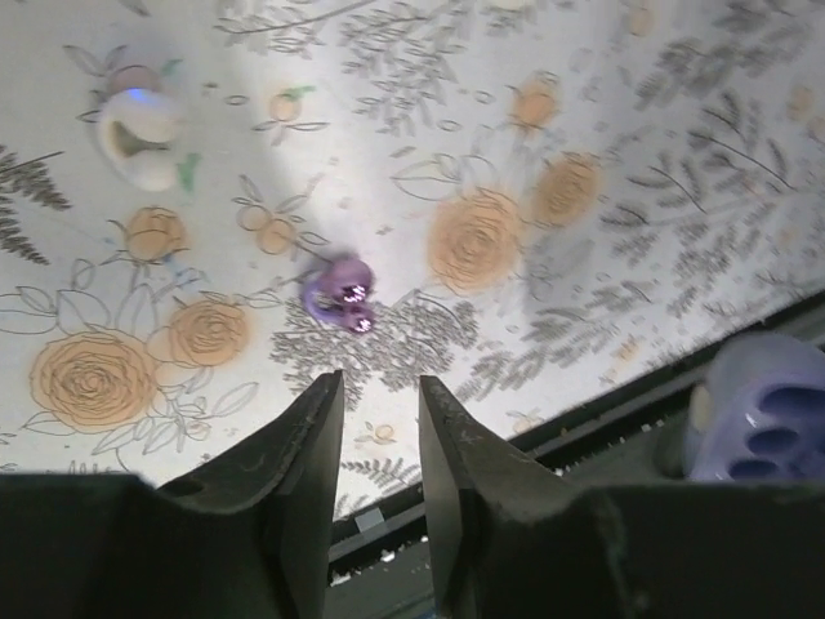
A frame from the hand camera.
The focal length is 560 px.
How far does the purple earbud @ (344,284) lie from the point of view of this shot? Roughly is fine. 20 centimetres
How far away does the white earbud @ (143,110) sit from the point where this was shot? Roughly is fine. 15 centimetres
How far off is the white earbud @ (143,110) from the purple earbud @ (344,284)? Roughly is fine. 9 centimetres
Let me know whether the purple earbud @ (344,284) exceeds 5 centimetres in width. no
